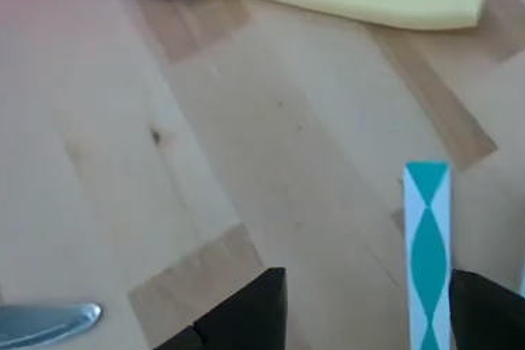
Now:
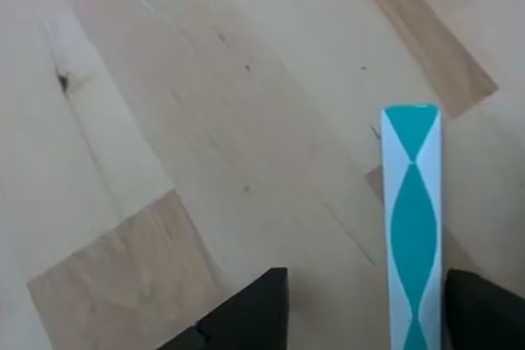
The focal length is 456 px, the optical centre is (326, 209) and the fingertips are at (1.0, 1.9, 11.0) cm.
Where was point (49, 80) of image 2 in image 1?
[145, 136]
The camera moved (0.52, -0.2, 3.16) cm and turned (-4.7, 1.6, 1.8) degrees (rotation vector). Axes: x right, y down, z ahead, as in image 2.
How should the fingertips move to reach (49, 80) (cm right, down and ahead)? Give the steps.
Same point in image 1: (145, 136)
Lens distortion: small
Corrected for the turn = (145, 136) rotated by (4.7, -1.6, -1.8) degrees = (124, 102)
Parallax in x = 124 - 49 = 75 px
Pixels from centre = 124 - 326 = -202 px
Depth = (focal length * move right - pixels from centre * move ahead) / parallax = (456 * 0.52 - (-202) * 3.16) / 75 = (237.12 - (-638.32)) / 75 = 875.44 / 75 = 11.7 cm
Right of the camera = (x - centre x) * depth / focal length = (49 - 326) * 11.7 / 456 = -7.1 cm
Down from the camera = (y - centre y) * depth / focal length = (80 - 209) * 11.7 / 456 = -3.3 cm
Offset = (right, down, depth) - fingertips = (-7.1, -3.3, 11.7) - (1.0, 1.9, 11.0) = (-8.1, -5.2, 0.7) cm
Between the fingers? no
